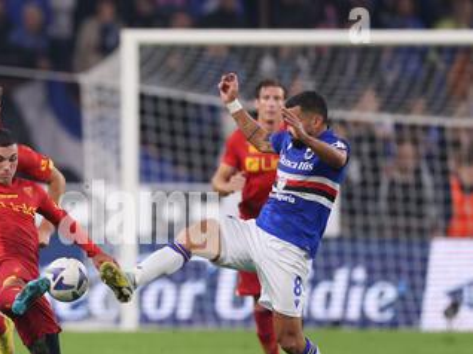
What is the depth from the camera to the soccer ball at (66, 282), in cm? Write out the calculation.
Edges: (43, 274), (87, 274)
Actual size parallel to the image plane ≈ 26.1 cm
Size in the image = 87 − 43 = 44 px
Focal length ≈ 1770 px
Distance = focal length × actual size / size in the image = 1770 × 26.1 / 44 = 1049.9 cm
